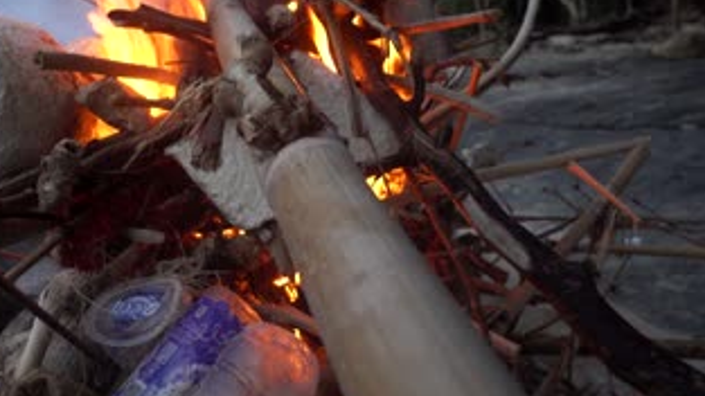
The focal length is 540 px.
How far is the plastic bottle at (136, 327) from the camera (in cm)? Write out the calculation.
Opposite edges: (177, 276), (105, 352)
Real span ≈ 7.2 cm
Span in the image = sqrt((177 - 105)^2 + (352 - 276)^2) = 105 px
Depth = focal length * real span / span in the image = 540 * 7.2 / 105 = 37.0 cm
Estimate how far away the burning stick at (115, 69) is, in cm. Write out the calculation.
Opposite edges: (34, 58), (178, 75)
Real span ≈ 10.5 cm
Span in the image = sqrt((178 - 34)^2 + (75 - 58)^2) = 145 px
Depth = focal length * real span / span in the image = 540 * 10.5 / 145 = 39.1 cm
